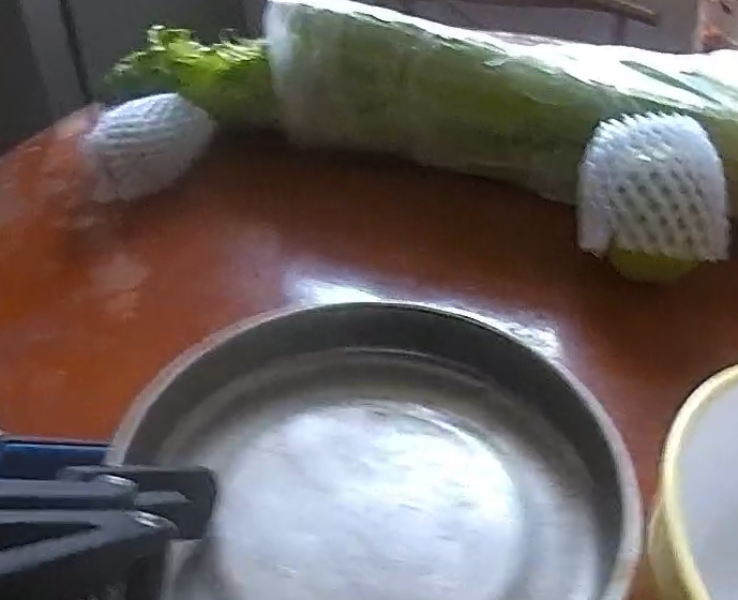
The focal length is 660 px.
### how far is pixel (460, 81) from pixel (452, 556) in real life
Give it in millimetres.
210 mm

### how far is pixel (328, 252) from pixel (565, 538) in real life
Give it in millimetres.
163 mm

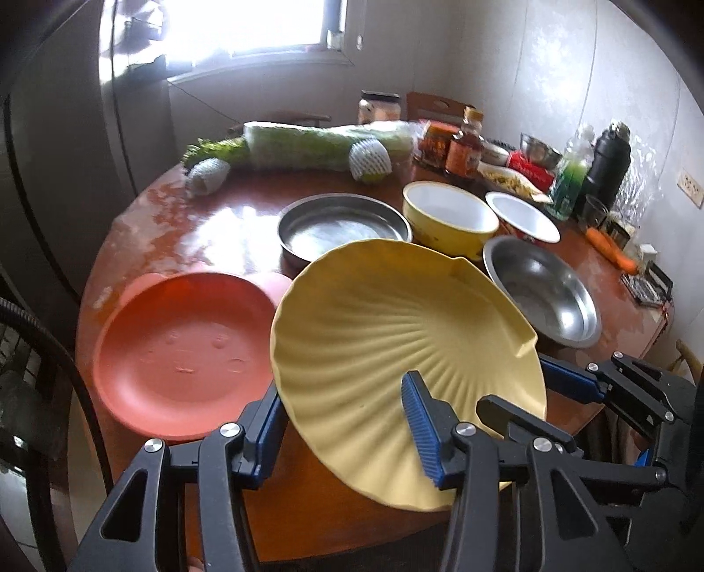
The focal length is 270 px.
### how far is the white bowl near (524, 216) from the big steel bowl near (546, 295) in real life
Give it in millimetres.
131 mm

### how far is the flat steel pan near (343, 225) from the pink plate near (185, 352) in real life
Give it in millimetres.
215 mm

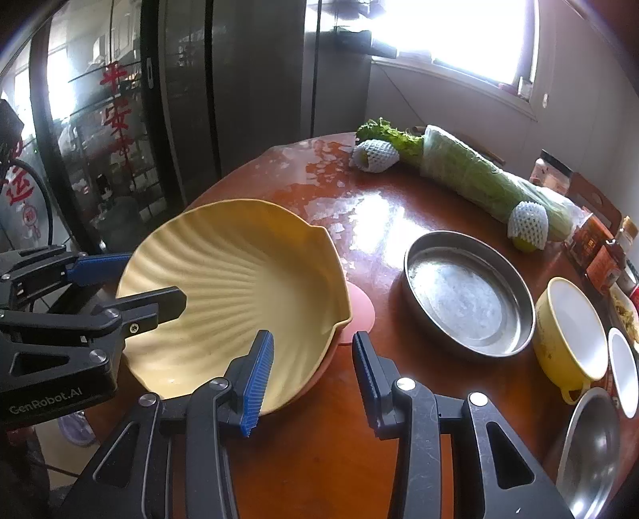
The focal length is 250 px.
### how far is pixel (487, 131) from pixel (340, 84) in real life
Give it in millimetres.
778 mm

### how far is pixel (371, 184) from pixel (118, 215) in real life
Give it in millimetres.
1278 mm

